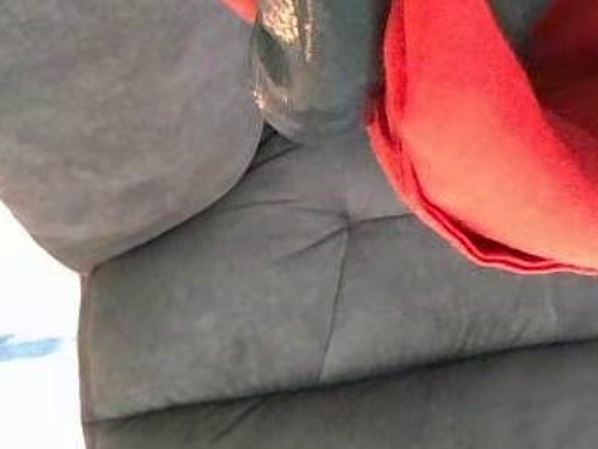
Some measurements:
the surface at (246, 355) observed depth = 0.835 m
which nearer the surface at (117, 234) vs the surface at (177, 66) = The surface at (177, 66)
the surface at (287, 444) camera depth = 0.819 m
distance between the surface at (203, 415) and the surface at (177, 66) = 0.451 m
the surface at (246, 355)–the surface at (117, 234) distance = 0.206 m
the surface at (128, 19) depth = 0.472 m
